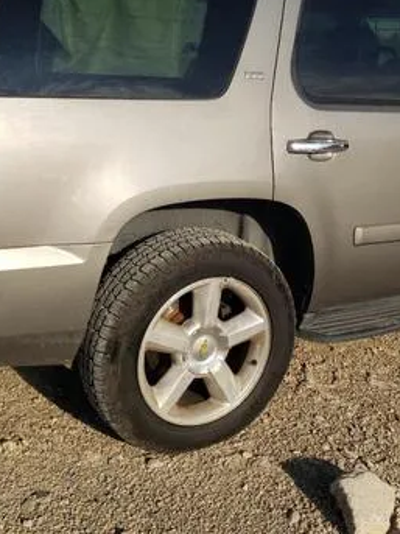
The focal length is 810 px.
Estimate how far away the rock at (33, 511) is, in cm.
263.3
